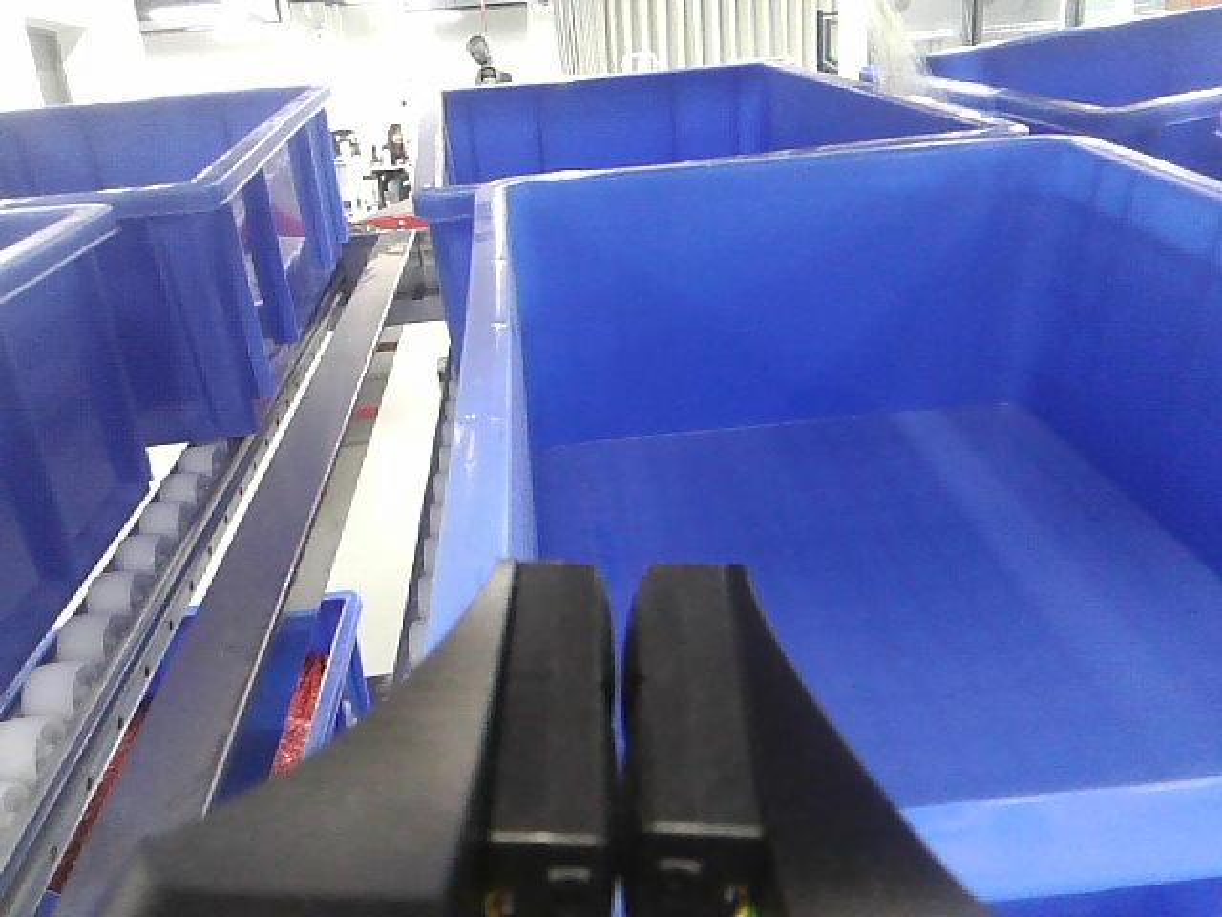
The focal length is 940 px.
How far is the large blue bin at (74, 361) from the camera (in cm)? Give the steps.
True span ≈ 19.0 cm
Endpoints: (74, 209), (74, 591)
Apparent span = 591 − 209 = 382 px
Depth = focal length × true span / apparent span = 940 × 19.0 / 382 = 46.8 cm
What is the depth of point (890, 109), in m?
0.632
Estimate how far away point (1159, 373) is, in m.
0.444
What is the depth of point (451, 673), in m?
0.090
